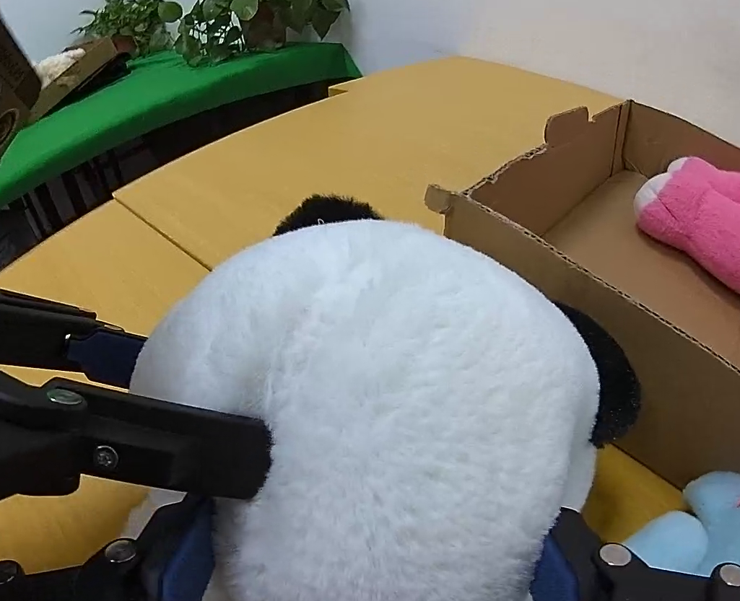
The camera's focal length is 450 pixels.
1. Point to any box, then give the depth in cm.
x=588, y=286, 16 centimeters
2. What's the depth to the spot at x=398, y=107? Roughly is fine.
approx. 56 centimeters
3. Find the distance between the spot at x=553, y=572 and the spot at x=76, y=519. Roughly is fine.
approx. 21 centimeters
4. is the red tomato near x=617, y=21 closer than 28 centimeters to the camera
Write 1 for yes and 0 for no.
no red tomato in view
